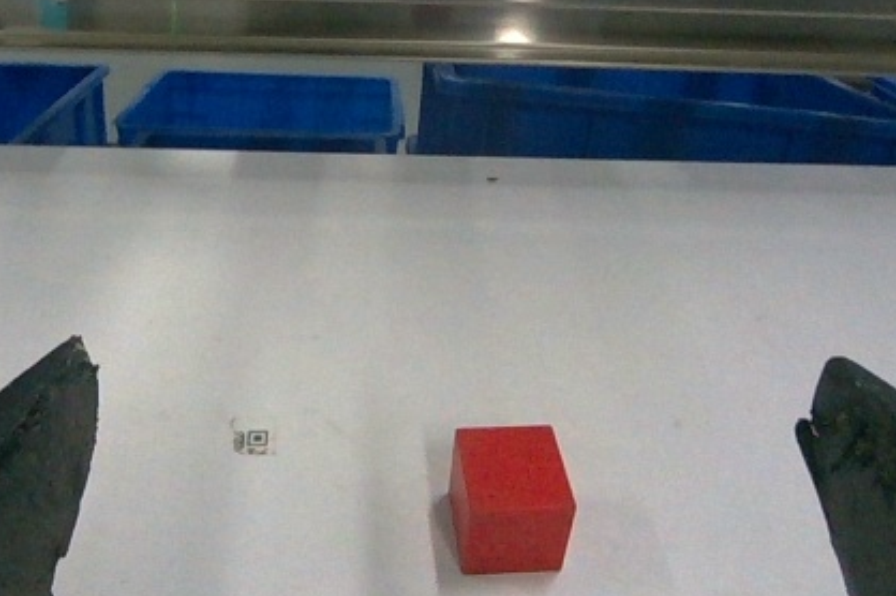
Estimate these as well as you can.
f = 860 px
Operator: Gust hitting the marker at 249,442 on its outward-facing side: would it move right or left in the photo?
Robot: Right
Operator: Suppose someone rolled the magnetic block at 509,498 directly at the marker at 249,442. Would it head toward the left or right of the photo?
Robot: Left
